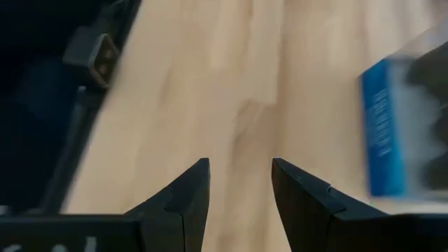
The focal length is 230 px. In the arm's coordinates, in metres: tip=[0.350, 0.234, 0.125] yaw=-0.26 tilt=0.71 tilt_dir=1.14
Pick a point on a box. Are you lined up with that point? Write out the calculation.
Box: pixel (402, 126)
Spot straight below the gripper: (212, 188)
Offset right in the picture ≈ 0.199 m
Offset up in the picture ≈ 0.064 m
Picture right, in the arm's axes = (cos(yaw), sin(yaw)) = (cos(-0.26), sin(-0.26)) = (0.966, -0.257)
Picture up, in the arm's axes = (-sin(yaw), cos(yaw)) = (0.257, 0.966)
Move = offset right * picture right + offset up * picture up = 0.199 * (0.966, -0.257) + 0.064 * (0.257, 0.966) = (0.209, 0.011) m
Target = tip + move = (0.350, 0.234) + (0.209, 0.011) = (0.559, 0.245) m
Length of the move = sqrt(0.209^2 + 0.011^2) = 0.209 m
Lined up (within 0.02 m)? 0.209 >= 0.02, so no
